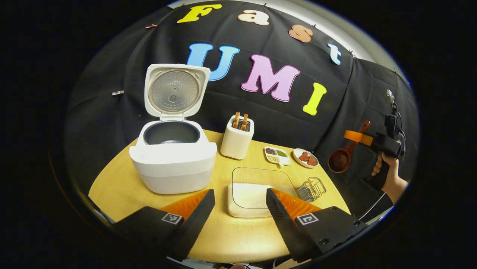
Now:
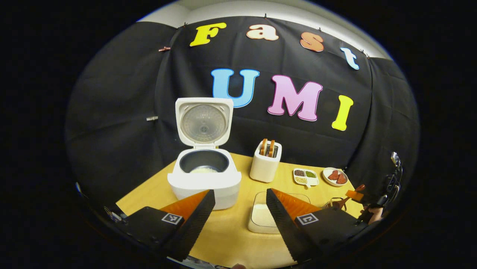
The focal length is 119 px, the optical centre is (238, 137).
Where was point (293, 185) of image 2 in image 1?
[265, 163]
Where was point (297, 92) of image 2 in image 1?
[274, 73]
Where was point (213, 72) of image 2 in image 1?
[191, 46]
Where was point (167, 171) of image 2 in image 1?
[129, 146]
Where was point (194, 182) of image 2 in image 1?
[160, 156]
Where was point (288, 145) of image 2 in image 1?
[259, 123]
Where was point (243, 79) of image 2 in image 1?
[222, 54]
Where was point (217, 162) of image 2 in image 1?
[185, 135]
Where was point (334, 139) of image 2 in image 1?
[303, 122]
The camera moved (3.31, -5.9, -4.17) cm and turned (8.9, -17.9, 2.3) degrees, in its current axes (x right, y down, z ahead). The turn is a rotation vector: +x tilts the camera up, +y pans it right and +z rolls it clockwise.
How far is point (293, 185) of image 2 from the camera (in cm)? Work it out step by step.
Same point in image 1: (265, 163)
Lens distortion: too large to triangulate
Depth by eye ~ 54.7 cm
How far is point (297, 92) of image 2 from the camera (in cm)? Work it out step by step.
Same point in image 1: (274, 73)
Lens distortion: too large to triangulate
Depth by eye ~ 66.3 cm
